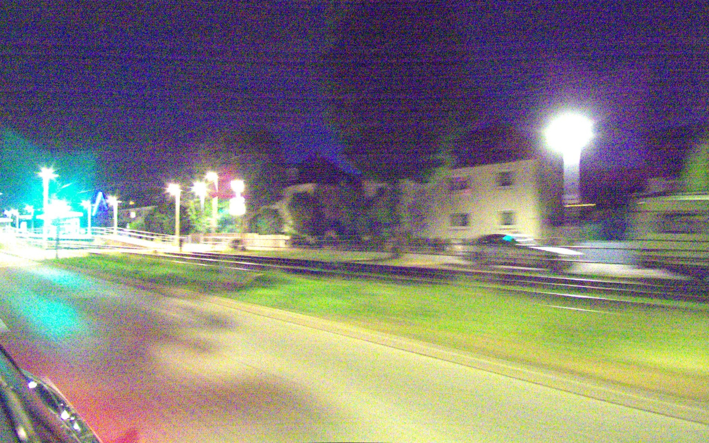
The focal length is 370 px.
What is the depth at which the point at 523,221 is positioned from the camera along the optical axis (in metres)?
26.7

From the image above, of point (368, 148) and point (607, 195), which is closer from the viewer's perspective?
point (368, 148)

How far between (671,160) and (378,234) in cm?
1988

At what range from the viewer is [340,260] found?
17.9 m

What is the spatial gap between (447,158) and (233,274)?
10777mm

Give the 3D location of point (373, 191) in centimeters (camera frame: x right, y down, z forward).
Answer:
(238, -270, 3528)

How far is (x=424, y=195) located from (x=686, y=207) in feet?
70.7

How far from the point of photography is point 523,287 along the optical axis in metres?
8.99

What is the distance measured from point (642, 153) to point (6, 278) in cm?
3663

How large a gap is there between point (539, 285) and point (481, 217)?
19991mm

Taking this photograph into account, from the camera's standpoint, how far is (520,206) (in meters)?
26.9

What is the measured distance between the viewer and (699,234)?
10320 mm

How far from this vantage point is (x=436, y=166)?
16809mm

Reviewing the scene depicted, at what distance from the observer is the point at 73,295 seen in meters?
8.20

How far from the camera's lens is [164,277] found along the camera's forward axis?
9707mm

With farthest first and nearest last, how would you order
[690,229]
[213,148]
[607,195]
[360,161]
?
1. [607,195]
2. [213,148]
3. [360,161]
4. [690,229]

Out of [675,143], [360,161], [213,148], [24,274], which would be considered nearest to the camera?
[24,274]

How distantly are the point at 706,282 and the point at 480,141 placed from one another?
2347 centimetres

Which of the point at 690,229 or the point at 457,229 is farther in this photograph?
the point at 457,229

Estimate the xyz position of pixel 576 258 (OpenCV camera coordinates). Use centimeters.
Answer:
(728, 118, 1175)

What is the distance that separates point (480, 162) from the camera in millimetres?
28222

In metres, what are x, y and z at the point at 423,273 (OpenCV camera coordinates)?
(2.43, 1.68, 12.01)
